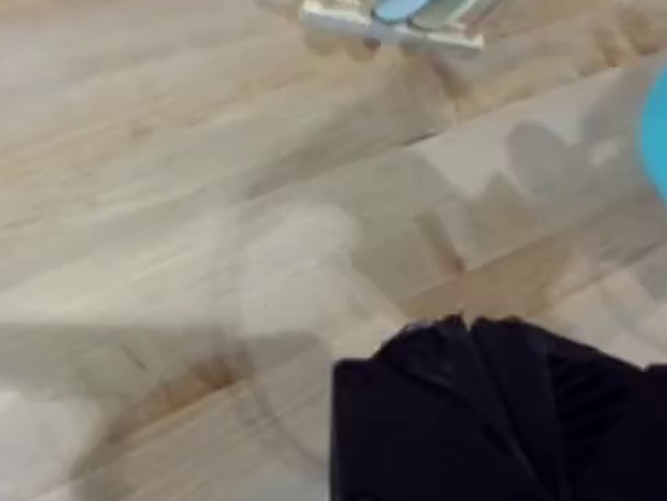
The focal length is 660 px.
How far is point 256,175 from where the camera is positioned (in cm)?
38.7

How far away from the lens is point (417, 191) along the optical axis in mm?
426

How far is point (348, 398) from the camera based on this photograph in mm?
153

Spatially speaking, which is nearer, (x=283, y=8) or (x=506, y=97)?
(x=283, y=8)

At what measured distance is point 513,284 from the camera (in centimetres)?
43.8

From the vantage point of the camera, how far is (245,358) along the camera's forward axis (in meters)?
0.361

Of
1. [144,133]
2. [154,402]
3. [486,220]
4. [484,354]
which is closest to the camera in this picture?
[484,354]

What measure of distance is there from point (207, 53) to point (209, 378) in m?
0.189

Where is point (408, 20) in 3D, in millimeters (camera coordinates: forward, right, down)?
(428, 47, -145)

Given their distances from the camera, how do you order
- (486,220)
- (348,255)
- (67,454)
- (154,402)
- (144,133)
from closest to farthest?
1. (67,454)
2. (154,402)
3. (144,133)
4. (348,255)
5. (486,220)

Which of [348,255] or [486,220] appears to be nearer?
[348,255]

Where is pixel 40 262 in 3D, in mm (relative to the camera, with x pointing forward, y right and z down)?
(333, -149, 6)

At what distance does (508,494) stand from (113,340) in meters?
0.259

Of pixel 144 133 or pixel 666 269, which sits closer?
pixel 144 133

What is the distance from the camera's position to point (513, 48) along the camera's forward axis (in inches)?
18.93

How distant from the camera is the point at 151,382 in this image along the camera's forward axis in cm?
34.1

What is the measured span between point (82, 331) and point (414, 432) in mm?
242

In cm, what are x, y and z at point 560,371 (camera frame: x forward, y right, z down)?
(16.4, 5.6, 3.0)

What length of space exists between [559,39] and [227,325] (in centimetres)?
32.8

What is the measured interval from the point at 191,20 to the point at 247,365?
0.203m

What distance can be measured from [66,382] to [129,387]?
3.1cm

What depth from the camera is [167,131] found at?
0.373 metres

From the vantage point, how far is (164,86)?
37.8cm
